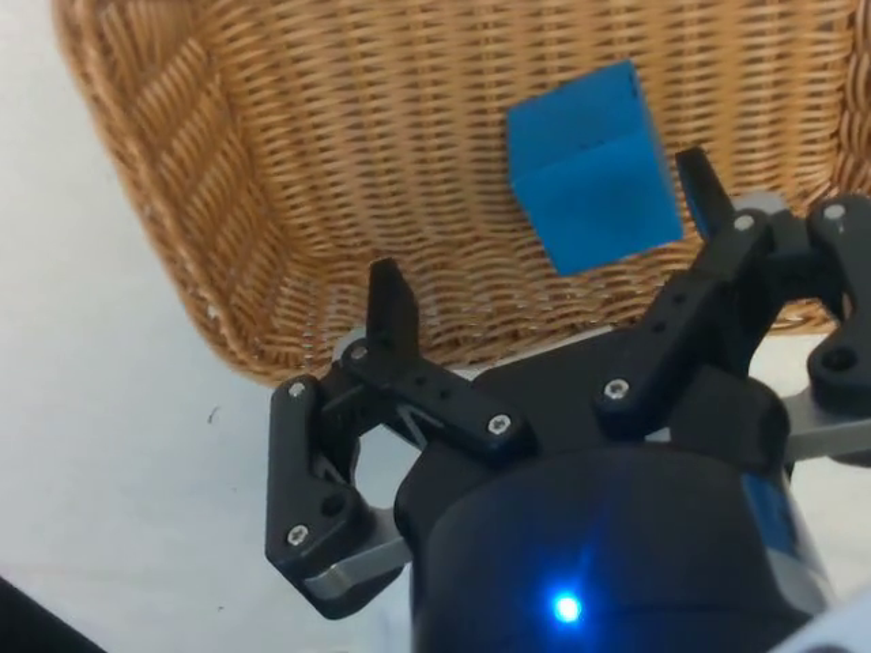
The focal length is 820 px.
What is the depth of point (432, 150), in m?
0.34
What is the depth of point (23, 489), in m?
0.52
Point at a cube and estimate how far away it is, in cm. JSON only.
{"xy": [592, 168], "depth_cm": 28.8}
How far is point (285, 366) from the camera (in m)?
0.36
